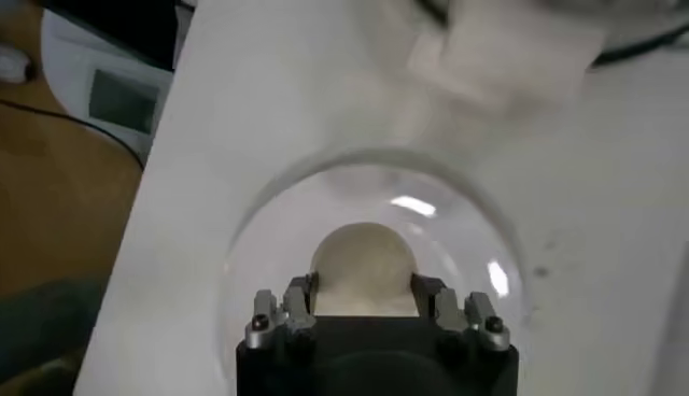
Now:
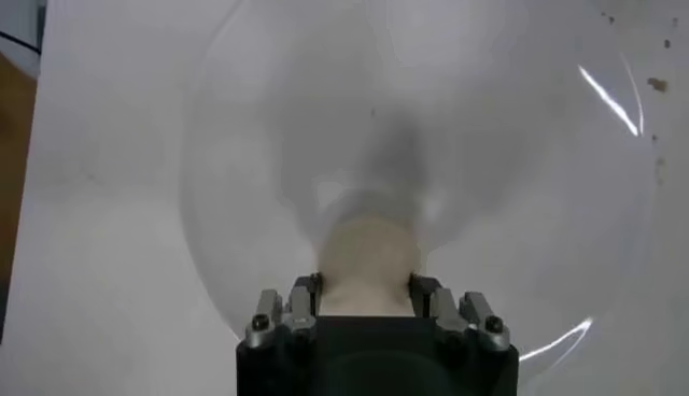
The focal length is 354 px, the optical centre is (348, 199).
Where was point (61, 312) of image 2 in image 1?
[118, 376]
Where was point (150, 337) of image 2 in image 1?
out of view
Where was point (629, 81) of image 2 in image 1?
[531, 264]
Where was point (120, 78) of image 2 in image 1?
[185, 218]
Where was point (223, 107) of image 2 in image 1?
[254, 256]
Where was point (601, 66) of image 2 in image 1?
[510, 256]
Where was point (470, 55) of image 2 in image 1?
[425, 237]
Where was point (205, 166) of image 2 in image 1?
[236, 293]
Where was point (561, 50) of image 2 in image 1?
[484, 244]
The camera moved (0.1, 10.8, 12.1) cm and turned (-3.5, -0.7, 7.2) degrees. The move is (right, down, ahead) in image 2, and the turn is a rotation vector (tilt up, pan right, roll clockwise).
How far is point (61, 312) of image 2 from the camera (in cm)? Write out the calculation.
Same point in image 1: (118, 376)
Lens distortion: small
With the camera's turn undone = (118, 376) rotated by (3.5, 0.7, -7.2) degrees = (153, 374)
Shift in x = 153 - 61 = 92 px
Pixels from centre = 153 - 348 = -195 px
Depth = (focal length × move right - pixels from centre × move ahead) / shift = (354 × 0.1 - (-195) × 12.1) / 92 = (35.4 - (-2359.5)) / 92 = 2394.9 / 92 = 26.0 cm
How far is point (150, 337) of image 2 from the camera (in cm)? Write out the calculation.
Same point in image 1: out of view, so can't triangulate
Depth ≈ 26.4 cm
